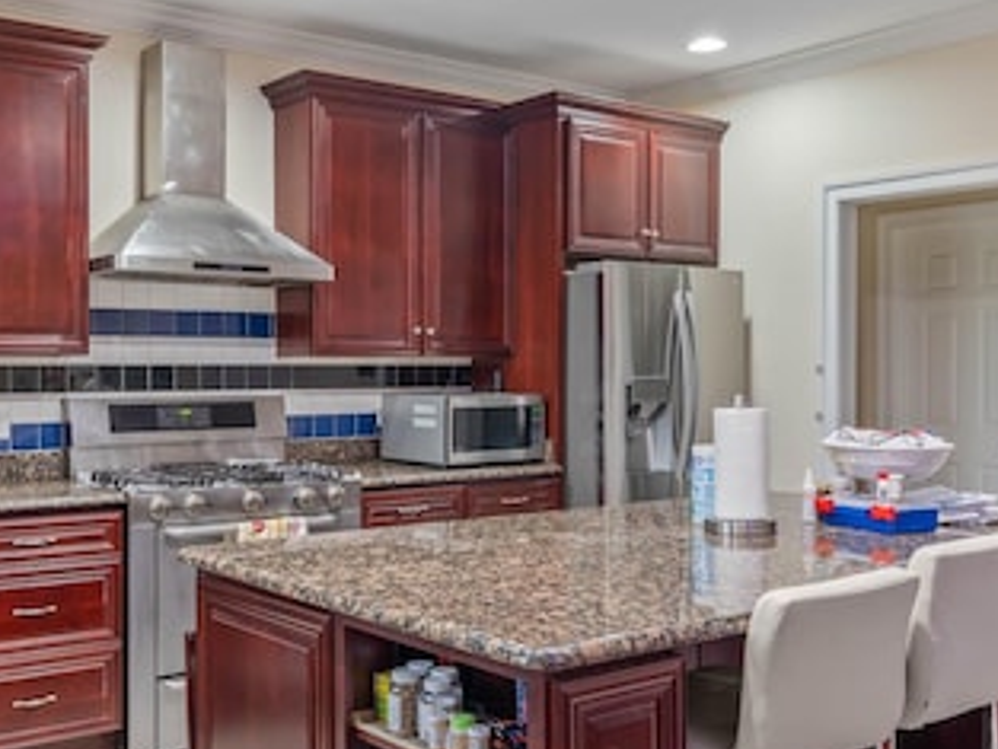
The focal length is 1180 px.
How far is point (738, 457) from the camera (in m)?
2.766
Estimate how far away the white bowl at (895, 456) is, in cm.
292.0
